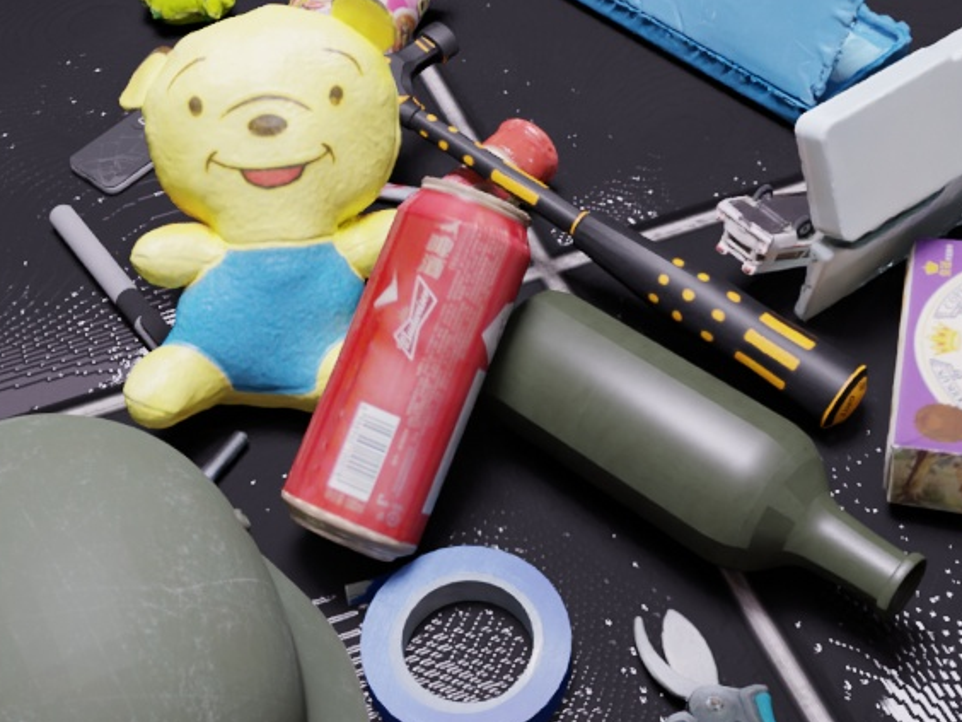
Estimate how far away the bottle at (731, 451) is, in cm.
70.3
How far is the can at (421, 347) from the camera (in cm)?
72.1
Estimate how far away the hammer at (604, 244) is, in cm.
80.7
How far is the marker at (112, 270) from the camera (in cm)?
88.1
